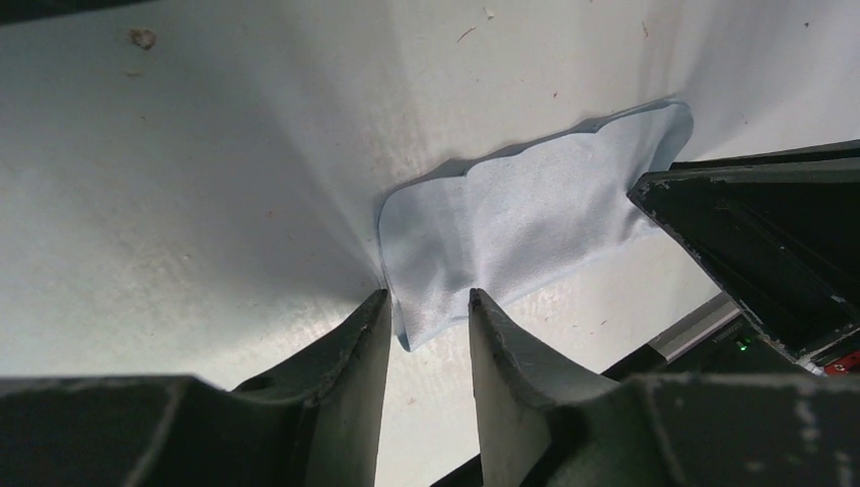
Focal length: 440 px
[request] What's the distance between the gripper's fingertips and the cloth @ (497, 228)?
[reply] My estimate: 4cm.
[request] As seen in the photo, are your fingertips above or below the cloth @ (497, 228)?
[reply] In the photo, the fingertips are below the cloth @ (497, 228).
